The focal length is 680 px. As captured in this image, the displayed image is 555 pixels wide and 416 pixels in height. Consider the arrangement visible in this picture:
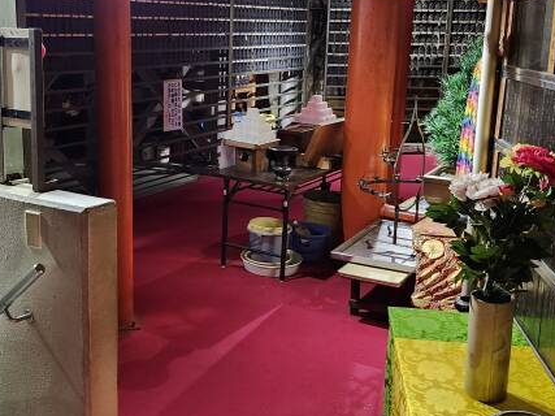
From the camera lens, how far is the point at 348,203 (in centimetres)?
712

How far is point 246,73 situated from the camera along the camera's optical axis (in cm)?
1062

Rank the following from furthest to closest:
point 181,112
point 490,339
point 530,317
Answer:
point 181,112 > point 530,317 > point 490,339

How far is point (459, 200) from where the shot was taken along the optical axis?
107 inches

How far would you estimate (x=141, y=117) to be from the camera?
27.6 feet

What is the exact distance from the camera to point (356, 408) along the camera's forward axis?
4534 mm

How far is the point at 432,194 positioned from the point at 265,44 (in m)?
5.44

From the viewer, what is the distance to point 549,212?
258 centimetres

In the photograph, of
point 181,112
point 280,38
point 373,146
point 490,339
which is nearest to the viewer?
point 490,339

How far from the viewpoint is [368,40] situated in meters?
6.79

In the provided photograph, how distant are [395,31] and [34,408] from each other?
16.5 feet

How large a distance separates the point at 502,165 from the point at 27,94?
81.5 inches

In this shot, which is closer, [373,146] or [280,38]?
[373,146]

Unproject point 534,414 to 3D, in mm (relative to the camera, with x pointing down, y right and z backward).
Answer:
(706, 878, -2483)

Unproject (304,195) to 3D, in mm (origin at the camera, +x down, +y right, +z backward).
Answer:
(-147, 300, -7824)

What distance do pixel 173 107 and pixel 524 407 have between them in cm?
629

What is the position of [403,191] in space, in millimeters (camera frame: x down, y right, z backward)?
(-244, 1783, -9928)

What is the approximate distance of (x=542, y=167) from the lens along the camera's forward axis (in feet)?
8.01

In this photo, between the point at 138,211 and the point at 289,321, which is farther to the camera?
the point at 138,211

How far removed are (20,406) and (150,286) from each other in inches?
123

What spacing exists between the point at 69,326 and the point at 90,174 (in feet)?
14.5

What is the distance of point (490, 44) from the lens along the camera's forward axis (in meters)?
3.55

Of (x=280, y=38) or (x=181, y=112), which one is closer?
(x=181, y=112)
